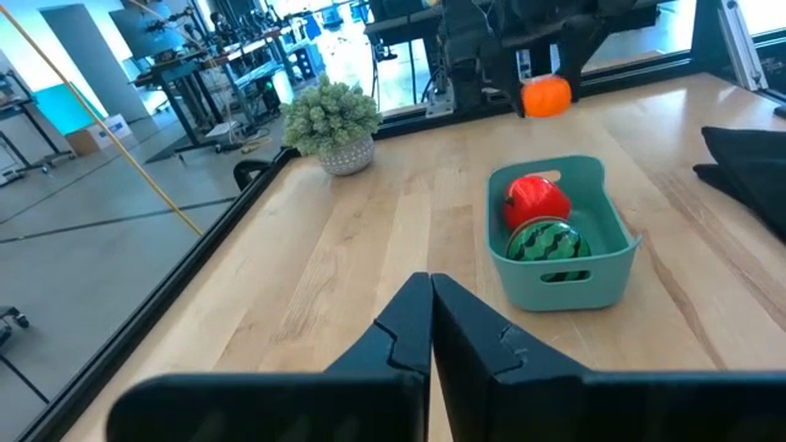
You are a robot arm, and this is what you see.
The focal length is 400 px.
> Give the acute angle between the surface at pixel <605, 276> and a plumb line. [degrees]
4
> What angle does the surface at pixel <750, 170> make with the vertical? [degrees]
77
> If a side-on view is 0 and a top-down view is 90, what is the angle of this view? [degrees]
31
